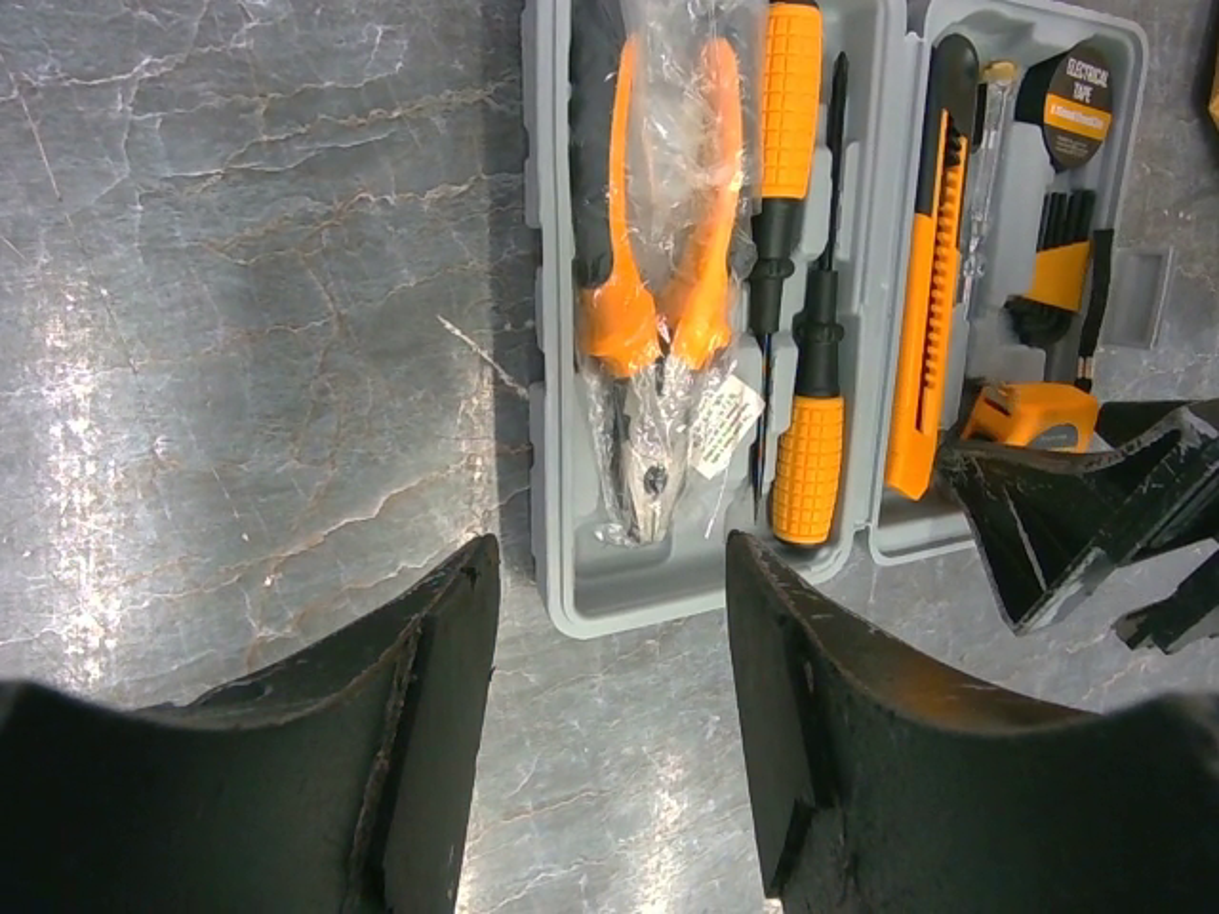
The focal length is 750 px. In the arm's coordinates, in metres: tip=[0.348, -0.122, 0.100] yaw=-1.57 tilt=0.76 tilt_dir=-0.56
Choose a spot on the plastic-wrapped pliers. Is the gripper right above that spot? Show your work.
Plastic-wrapped pliers: pixel (650, 341)
Spot straight below the gripper: (480, 462)
Offset right in the image: about 0.044 m
Offset up in the image: about 0.037 m
Image right, in the arm's axes = (cos(yaw), sin(yaw)) = (cos(-1.57), sin(-1.57)) = (0.001, -1.000)
Image up, in the arm's axes = (-sin(yaw), cos(yaw)) = (1.000, 0.001)
Move = offset right * image right + offset up * image up = 0.044 * (0.001, -1.000) + 0.037 * (1.000, 0.001) = (0.037, -0.044) m
Goal = tip + move = (0.348, -0.122) + (0.037, -0.044) = (0.385, -0.166) m
Length of the move = sqrt(0.037^2 + (-0.044)^2) = 0.057 m
Lined up (within 0.02 m)? 0.057 >= 0.02, so no
